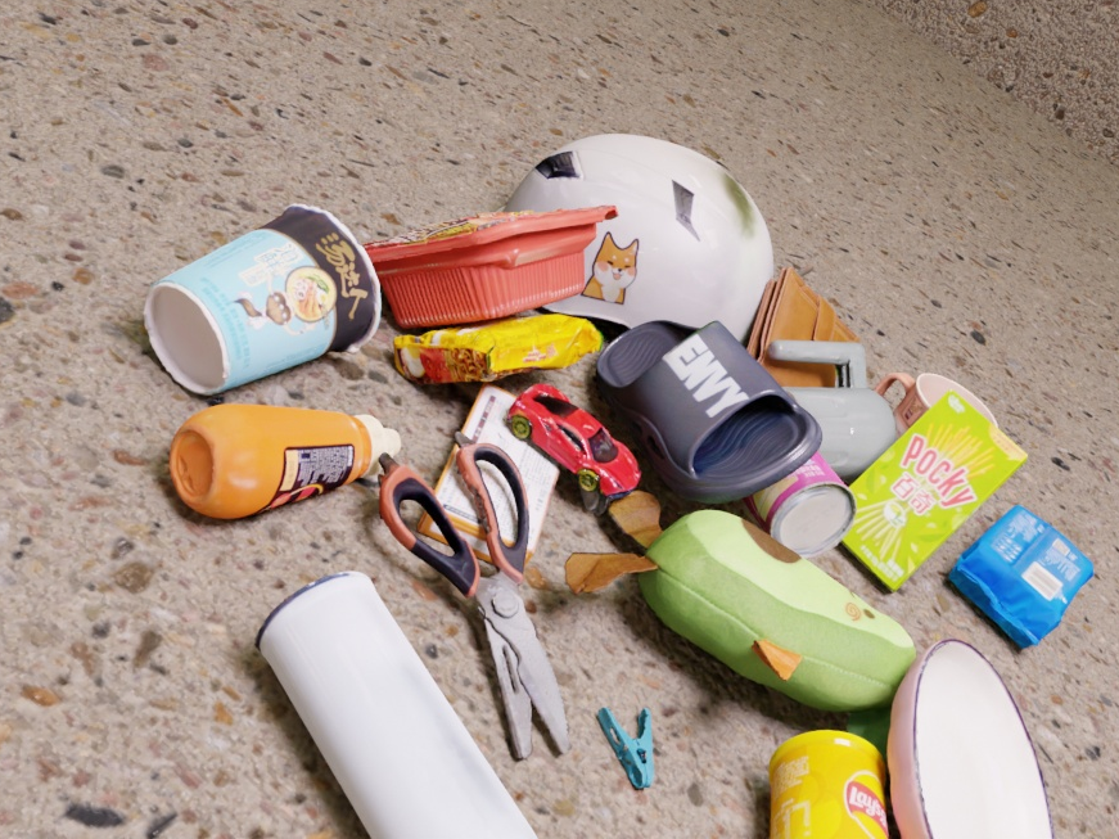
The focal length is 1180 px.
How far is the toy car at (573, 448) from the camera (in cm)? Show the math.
Edge pixels: (521, 392), (625, 495)
Real span ≈ 10.4 cm
Span in the image = √((625 − 521)² + (495 − 392)²) = 146 px
Distance from the camera = focal length × real span ÷ span in the image = 1180 × 10.4 ÷ 146 = 84.1 cm
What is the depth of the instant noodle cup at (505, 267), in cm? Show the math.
Edge pixels: (373, 267), (617, 212)
Real span ≈ 19.5 cm
Span in the image = √((617 − 373)² + (267 − 212)²) = 250 px
Distance from the camera = focal length × real span ÷ span in the image = 1180 × 19.5 ÷ 250 = 92.0 cm
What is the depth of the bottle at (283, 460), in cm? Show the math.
Edge pixels: (169, 451), (400, 451)
Real span ≈ 14.3 cm
Span in the image = 400 − 169 = 231 px
Distance from the camera = focal length × real span ÷ span in the image = 1180 × 14.3 ÷ 231 = 73.0 cm
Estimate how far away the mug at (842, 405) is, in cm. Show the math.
Edge pixels: (780, 339), (853, 479)
Real span ≈ 13.6 cm
Span in the image = √((853 − 780)² + (479 − 339)²) = 158 px
Distance from the camera = focal length × real span ÷ span in the image = 1180 × 13.6 ÷ 158 = 101.6 cm
